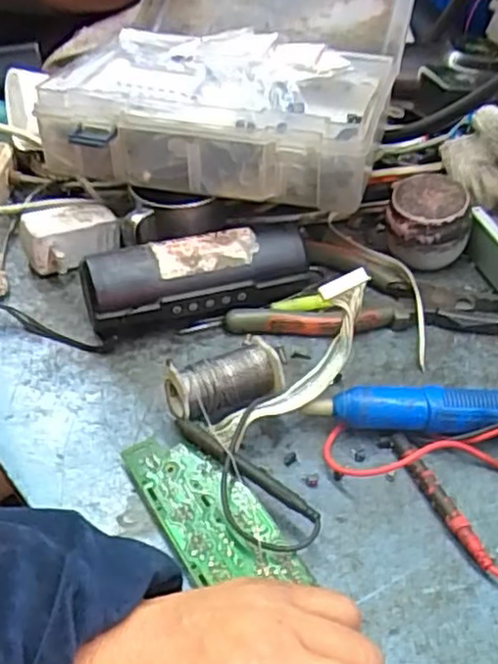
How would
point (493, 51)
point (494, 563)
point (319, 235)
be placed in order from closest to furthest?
point (494, 563), point (319, 235), point (493, 51)

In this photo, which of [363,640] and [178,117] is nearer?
[363,640]

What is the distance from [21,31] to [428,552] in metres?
0.566

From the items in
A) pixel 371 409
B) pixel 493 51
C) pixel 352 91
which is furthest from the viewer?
pixel 493 51

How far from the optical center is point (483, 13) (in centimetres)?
72.9

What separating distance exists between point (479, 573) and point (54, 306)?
13.24 inches

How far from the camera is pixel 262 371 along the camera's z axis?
0.427 m

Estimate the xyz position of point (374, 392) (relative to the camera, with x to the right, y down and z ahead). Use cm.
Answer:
(7.4, 3.6, 41.5)

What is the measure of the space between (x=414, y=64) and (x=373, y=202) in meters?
0.157

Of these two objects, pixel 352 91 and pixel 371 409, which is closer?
pixel 371 409

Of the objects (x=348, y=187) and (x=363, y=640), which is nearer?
(x=363, y=640)

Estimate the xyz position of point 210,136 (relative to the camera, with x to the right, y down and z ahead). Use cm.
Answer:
(-2.5, -12.7, 48.2)

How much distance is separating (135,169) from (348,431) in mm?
238

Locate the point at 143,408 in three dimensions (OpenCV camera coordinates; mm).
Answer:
(-65, 48, 438)

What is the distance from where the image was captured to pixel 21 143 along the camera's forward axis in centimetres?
60.9

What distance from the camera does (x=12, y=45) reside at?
65.5 cm

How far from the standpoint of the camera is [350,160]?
0.457 meters

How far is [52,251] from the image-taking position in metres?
0.521

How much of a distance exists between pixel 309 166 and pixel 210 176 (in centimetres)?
7.0

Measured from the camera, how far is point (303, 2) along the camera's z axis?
642 mm

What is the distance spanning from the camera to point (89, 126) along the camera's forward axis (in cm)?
50.3

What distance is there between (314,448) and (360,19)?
0.396m

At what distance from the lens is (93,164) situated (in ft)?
1.686
